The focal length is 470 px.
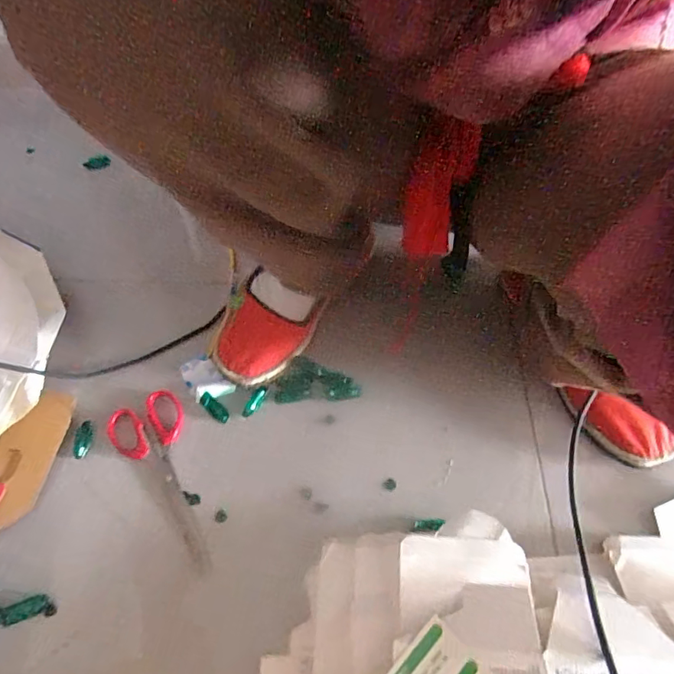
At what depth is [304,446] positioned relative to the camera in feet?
1.44

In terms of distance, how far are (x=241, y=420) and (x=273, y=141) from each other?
0.26 metres

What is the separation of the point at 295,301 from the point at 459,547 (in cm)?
25.8

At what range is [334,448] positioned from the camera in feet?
1.44

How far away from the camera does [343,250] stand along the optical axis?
17.34 inches

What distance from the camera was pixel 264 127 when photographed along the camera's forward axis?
15.57 inches

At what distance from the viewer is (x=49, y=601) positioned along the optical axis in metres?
0.37

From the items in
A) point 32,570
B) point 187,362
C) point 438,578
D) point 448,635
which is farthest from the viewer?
point 187,362

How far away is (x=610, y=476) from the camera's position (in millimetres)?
420

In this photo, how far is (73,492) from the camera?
1.356 ft

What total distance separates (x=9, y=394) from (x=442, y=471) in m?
0.40

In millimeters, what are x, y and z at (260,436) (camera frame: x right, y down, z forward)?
(-72, 93, 441)

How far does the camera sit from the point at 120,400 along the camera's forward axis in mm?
457

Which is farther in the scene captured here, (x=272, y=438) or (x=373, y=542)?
(x=272, y=438)

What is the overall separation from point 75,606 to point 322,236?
37.2 centimetres

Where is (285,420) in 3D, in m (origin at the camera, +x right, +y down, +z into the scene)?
(-0.050, 0.080, 0.448)

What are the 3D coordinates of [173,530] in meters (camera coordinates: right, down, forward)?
(-0.140, 0.165, 0.400)

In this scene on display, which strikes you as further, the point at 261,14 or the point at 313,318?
the point at 313,318

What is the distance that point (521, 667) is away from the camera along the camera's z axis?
0.29 meters

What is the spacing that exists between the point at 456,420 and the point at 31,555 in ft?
1.27

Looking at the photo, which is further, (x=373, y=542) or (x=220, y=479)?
(x=220, y=479)

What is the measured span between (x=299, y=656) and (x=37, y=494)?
26.6 centimetres

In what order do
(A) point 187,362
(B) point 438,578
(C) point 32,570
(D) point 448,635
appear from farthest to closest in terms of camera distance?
(A) point 187,362, (C) point 32,570, (B) point 438,578, (D) point 448,635
